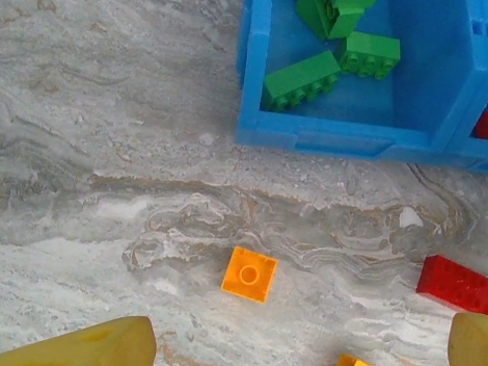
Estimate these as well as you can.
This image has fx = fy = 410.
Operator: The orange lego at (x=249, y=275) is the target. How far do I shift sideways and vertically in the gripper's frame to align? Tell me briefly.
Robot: You'd move 3.5 cm to the left and 10.8 cm down.
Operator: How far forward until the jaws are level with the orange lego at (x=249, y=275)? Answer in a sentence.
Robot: In the pointing direction, the distance still to close between the jaws and the orange lego at (x=249, y=275) is 16.1 cm.
